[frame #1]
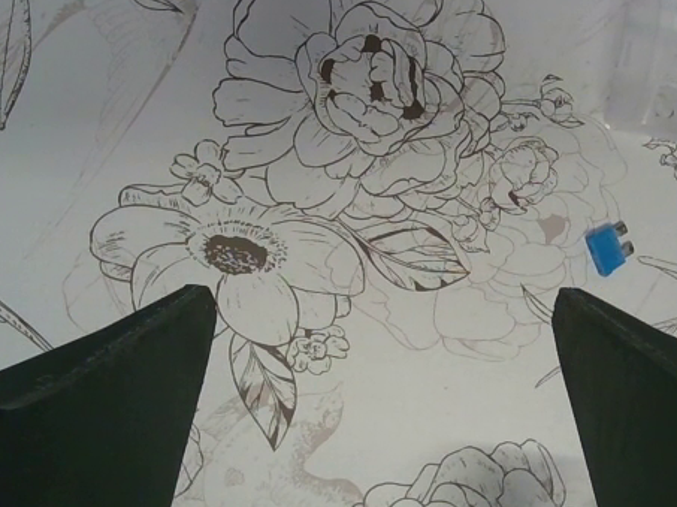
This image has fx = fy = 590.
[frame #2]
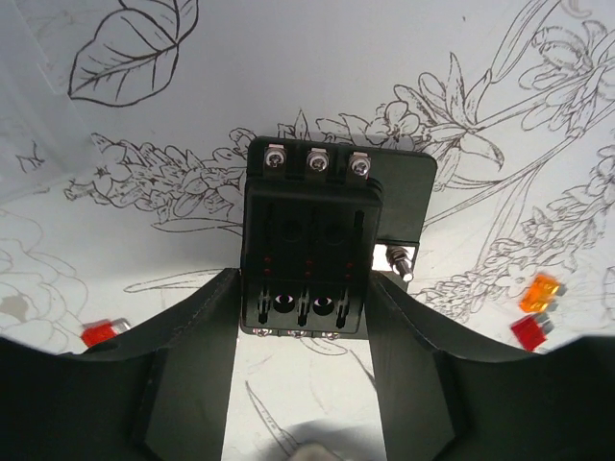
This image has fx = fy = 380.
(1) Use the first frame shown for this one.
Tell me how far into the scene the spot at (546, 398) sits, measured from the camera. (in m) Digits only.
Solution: 0.258
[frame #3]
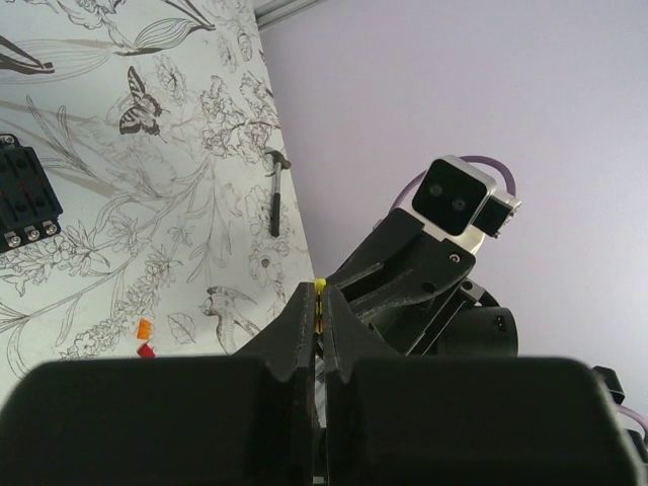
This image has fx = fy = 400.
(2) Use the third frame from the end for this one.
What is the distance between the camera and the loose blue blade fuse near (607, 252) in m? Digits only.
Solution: 0.242
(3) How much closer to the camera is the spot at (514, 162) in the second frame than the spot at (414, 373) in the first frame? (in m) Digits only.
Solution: 0.092
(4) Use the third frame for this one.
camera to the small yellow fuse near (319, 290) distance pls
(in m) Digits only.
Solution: 0.137
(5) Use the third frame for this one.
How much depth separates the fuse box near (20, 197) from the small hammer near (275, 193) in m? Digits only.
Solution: 0.397
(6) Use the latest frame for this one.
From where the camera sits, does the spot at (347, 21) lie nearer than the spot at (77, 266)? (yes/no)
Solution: No.
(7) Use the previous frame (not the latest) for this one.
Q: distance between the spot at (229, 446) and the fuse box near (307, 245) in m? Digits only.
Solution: 0.136
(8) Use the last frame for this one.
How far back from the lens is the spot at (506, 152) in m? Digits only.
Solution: 0.683
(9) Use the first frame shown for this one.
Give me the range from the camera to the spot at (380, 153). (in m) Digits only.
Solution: 0.222
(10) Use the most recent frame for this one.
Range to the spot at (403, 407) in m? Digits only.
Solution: 0.032
